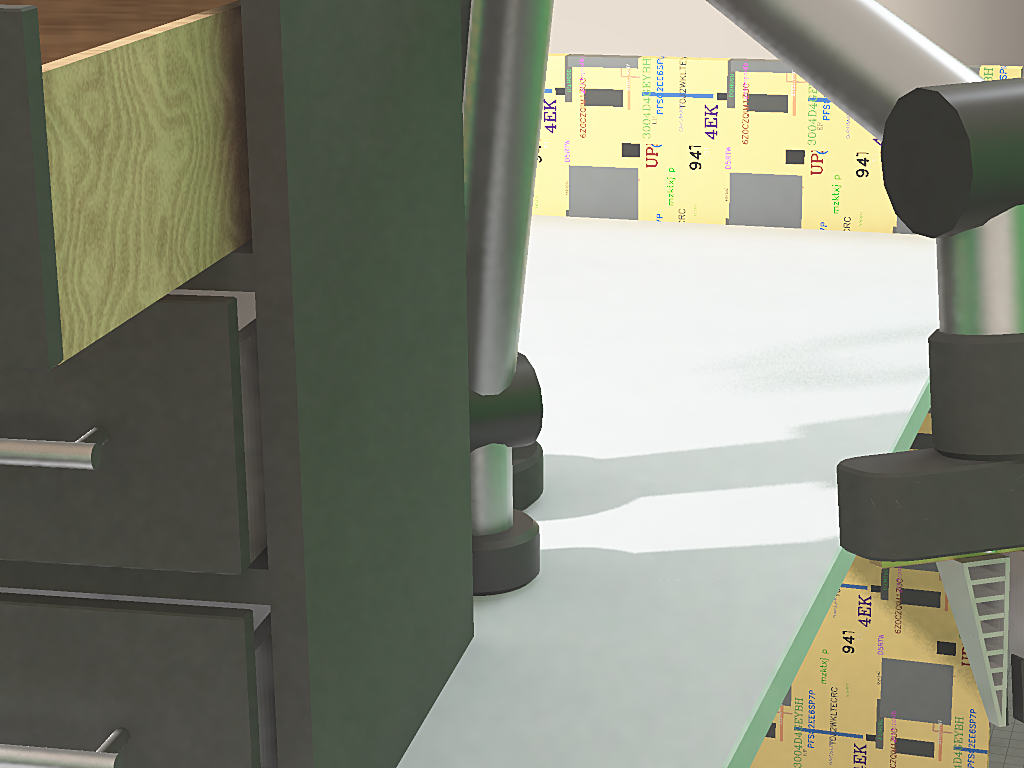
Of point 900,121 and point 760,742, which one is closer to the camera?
point 900,121

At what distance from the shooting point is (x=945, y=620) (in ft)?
8.004

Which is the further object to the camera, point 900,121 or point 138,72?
point 900,121

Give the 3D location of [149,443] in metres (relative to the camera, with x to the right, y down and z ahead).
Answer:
(-0.155, 0.025, 0.935)

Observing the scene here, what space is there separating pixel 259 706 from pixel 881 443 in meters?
0.764

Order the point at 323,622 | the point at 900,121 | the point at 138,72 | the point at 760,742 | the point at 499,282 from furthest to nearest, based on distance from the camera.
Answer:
the point at 499,282, the point at 760,742, the point at 323,622, the point at 900,121, the point at 138,72

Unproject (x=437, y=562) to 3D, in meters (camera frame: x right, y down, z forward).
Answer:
(-0.041, 0.097, 1.188)

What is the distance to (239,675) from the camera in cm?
95.7

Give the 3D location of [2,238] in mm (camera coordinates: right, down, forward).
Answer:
(-170, -48, 728)

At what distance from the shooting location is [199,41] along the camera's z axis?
0.870 meters

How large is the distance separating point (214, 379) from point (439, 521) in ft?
0.957

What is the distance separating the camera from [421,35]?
43.52 inches

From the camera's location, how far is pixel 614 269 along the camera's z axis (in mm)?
2197

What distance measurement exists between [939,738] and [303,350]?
170.2 cm

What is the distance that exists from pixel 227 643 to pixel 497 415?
400 mm

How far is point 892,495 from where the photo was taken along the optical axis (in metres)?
0.859

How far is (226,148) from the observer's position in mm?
907

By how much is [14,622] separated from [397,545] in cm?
21.0

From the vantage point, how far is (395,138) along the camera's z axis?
41.93 inches

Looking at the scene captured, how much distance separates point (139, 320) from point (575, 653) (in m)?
0.430

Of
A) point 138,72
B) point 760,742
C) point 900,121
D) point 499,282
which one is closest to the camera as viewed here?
point 138,72

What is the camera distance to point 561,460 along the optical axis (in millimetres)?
1604
